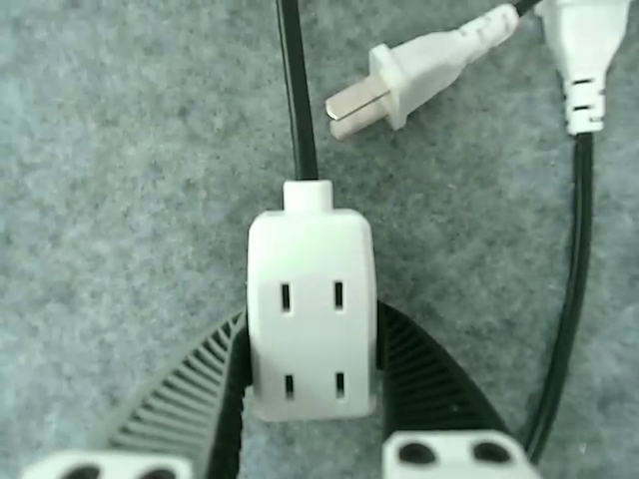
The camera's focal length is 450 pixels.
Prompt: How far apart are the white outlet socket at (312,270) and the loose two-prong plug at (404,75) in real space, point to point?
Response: 0.046 m

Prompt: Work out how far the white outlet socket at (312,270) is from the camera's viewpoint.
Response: 0.091 m

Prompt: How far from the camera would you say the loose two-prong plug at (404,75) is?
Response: 0.097 m

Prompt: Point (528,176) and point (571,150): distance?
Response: 0.012 m

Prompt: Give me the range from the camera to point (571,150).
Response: 0.114 m

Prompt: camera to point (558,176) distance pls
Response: 0.115 m

